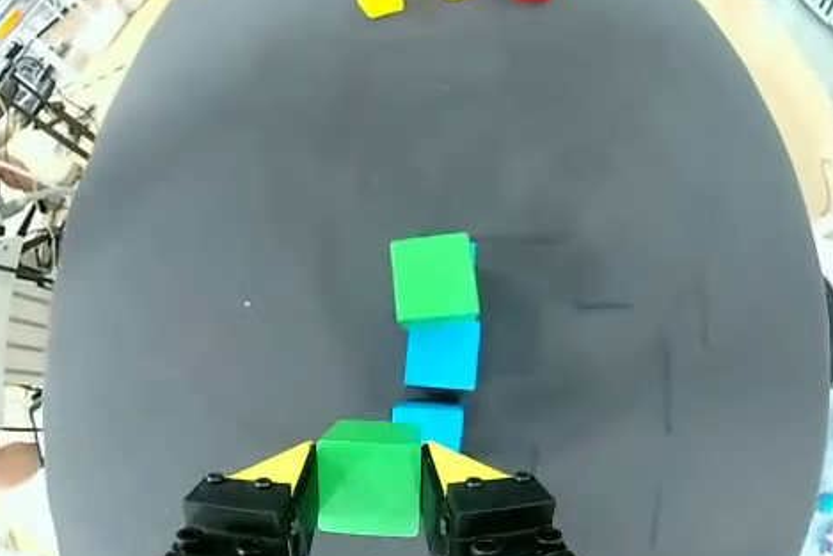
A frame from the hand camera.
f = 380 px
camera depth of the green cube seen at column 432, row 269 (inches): 5
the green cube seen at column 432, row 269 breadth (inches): 1
